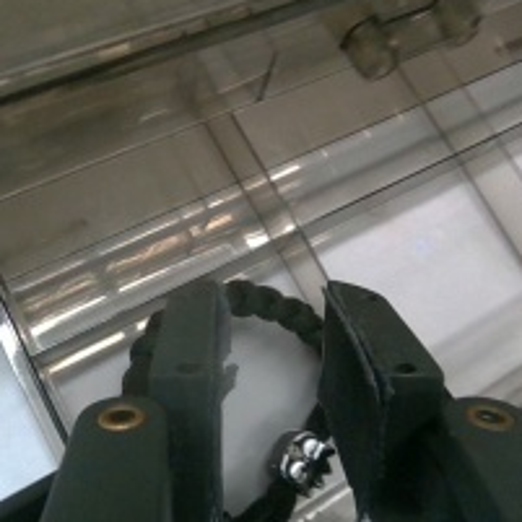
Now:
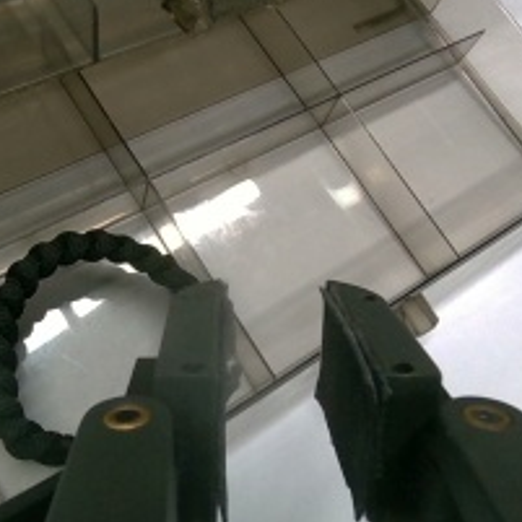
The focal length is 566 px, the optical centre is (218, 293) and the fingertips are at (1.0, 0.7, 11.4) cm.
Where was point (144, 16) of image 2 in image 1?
[317, 58]
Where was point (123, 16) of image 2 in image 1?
[302, 64]
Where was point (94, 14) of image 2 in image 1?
[272, 59]
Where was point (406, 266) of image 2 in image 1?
out of view
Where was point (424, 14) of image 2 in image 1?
out of view
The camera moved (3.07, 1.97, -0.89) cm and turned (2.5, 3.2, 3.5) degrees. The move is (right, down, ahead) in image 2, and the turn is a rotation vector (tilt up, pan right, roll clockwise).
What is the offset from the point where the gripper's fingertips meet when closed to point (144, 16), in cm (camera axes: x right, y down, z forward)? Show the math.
Match in image 1: (317, 58)
Lens distortion: small
With the camera's turn undone = (317, 58) rotated by (-2.5, -3.2, -3.5) degrees = (270, 84)
Disparity in x = 270 - 144 = 126 px
Pixels from centre = 270 - 218 = 52 px
Depth = (focal length × move right - pixels from centre × move ahead) / disparity = (566 × 3.07 - 52 × (-0.89)) / 126 = (1737.62 - (-46.28)) / 126 = 1783.9 / 126 = 14.2 cm
Right of the camera = (x - centre x) × depth / focal length = (144 - 218) × 14.2 / 566 = -1.9 cm
Down from the camera = (y - centre y) × depth / focal length = (16 - 293) × 14.2 / 566 = -6.9 cm
From the fingertips = (right, down, depth) - fingertips = (-1.9, -6.9, 14.2) - (1.0, 0.7, 11.4) = (-2.9, -7.6, 2.8) cm
Is that point where the fingertips would close? no
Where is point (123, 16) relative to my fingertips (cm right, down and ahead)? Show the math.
Match in image 1: (302, 64)
Lens distortion: small
With the camera's turn undone = (302, 64) rotated by (-2.5, -3.2, -3.5) degrees = (256, 90)
Disparity in x = 256 - 123 = 133 px
Pixels from centre = 256 - 218 = 38 px
Depth = (focal length × move right - pixels from centre × move ahead) / disparity = (566 × 3.07 - 38 × (-0.89)) / 133 = (1737.62 - (-33.82)) / 133 = 1771.44 / 133 = 13.3 cm
Right of the camera = (x - centre x) × depth / focal length = (123 - 218) × 13.3 / 566 = -2.2 cm
Down from the camera = (y - centre y) × depth / focal length = (16 - 293) × 13.3 / 566 = -6.5 cm
From the fingertips = (right, down, depth) - fingertips = (-2.2, -6.5, 13.3) - (1.0, 0.7, 11.4) = (-3.2, -7.2, 1.9) cm
Is that point where the fingertips would close? no
